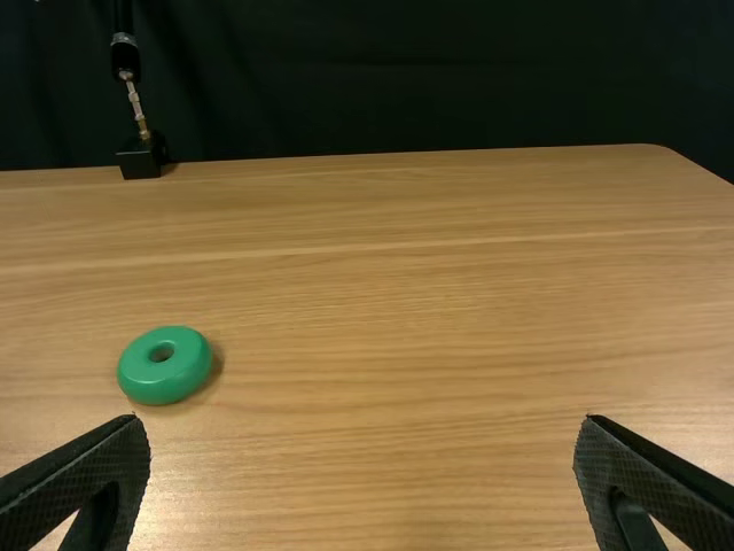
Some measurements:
From the camera's point of view, is the point at (689, 324) more than 68 cm away? True or false?
false

how far away is the point at (369, 132) from the camera in this shot
68.5 cm

Which sits further from the lens, the point at (656, 194) or the point at (719, 149)?
the point at (719, 149)

In this picture, how far from the camera is the point at (634, 467)?
7.4 cm

Estimate the camera's range to the point at (462, 171).
55.3 cm

